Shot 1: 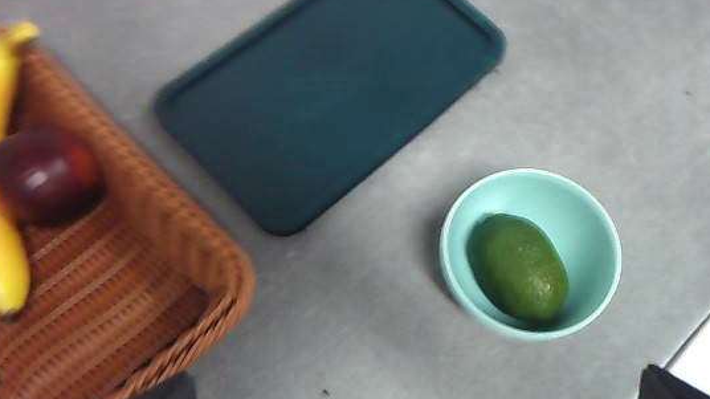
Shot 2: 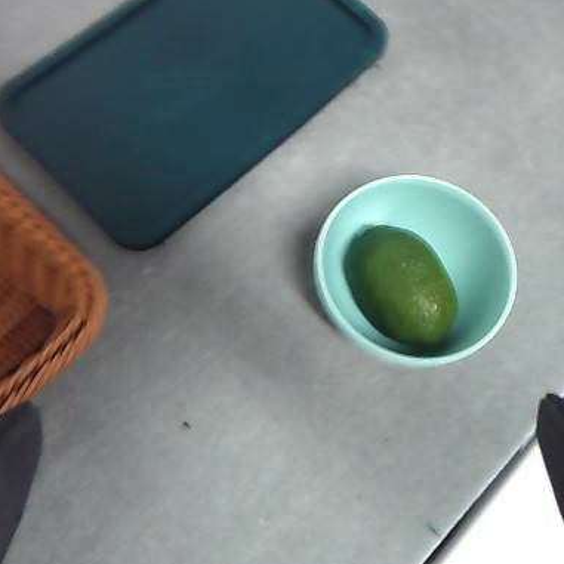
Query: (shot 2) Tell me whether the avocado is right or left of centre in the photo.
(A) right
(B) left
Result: A
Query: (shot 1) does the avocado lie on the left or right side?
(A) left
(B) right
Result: B
